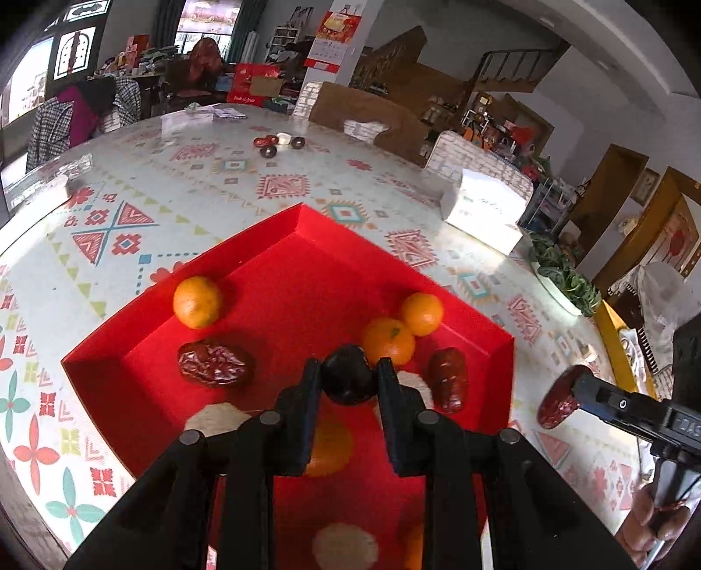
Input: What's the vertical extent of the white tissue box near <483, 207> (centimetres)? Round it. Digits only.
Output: 9
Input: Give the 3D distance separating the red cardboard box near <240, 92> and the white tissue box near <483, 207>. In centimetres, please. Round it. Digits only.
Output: 268
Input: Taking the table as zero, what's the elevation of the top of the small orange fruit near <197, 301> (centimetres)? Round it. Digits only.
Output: 4
